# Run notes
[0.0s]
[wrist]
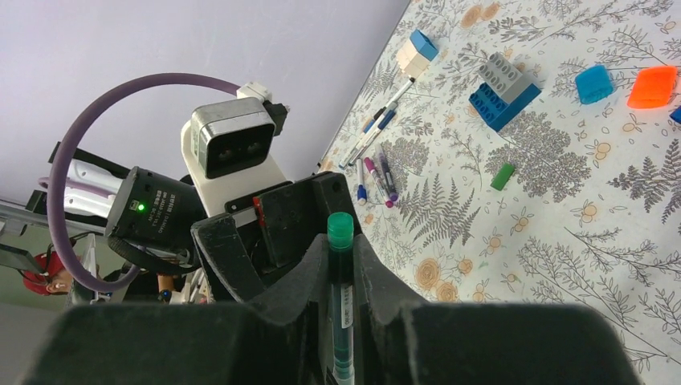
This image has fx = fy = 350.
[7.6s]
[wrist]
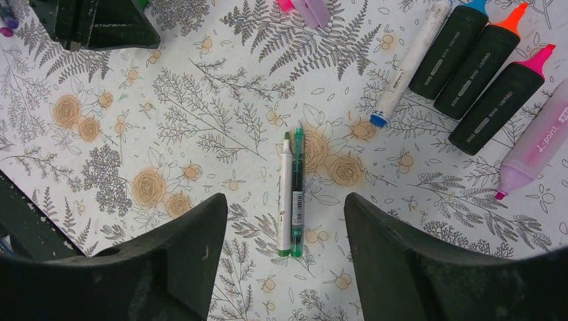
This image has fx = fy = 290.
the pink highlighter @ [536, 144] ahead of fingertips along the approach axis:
6.6 centimeters.
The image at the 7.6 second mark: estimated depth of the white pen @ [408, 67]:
23.7 centimeters.
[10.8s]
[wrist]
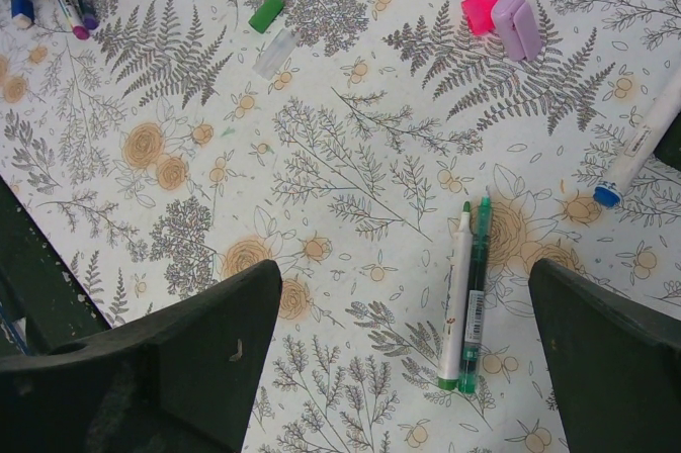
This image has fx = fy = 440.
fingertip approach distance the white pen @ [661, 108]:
12.5 centimeters.
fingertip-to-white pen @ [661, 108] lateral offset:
14.7 centimeters right.
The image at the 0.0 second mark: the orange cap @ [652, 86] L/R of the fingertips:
Right.
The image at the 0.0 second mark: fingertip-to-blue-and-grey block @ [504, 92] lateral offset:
17.9 centimeters right.
